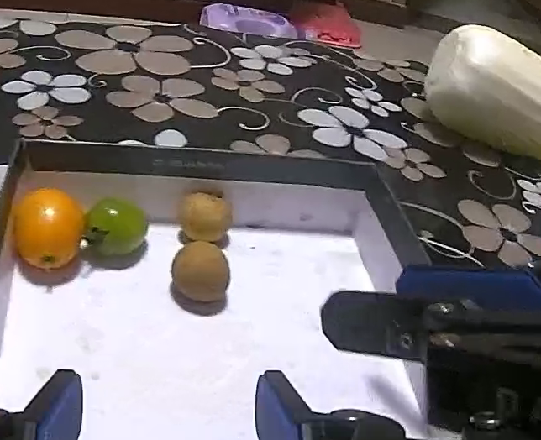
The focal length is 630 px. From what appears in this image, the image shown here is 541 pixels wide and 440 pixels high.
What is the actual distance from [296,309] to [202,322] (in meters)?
0.045

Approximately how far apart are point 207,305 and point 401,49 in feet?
6.471

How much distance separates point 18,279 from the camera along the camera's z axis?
0.252 m

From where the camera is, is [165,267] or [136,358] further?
[165,267]

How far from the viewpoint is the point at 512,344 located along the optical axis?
12.9 centimetres

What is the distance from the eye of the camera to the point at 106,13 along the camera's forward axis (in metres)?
1.698

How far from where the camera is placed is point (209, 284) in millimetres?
257

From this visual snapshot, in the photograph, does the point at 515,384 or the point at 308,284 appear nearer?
the point at 515,384

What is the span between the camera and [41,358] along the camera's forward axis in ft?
0.736

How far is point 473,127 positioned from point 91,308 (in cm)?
32.7

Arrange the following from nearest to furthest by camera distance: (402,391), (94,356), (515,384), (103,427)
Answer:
1. (515,384)
2. (103,427)
3. (94,356)
4. (402,391)

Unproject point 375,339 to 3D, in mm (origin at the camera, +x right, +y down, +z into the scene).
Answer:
(31, 35, 181)

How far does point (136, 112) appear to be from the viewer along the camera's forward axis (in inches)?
15.48

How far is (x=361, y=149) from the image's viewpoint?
1.364 ft

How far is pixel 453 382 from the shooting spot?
0.134 metres

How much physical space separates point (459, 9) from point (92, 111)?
2.792 m

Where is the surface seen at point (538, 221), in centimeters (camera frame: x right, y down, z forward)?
(18.7, 0.0, 40.8)
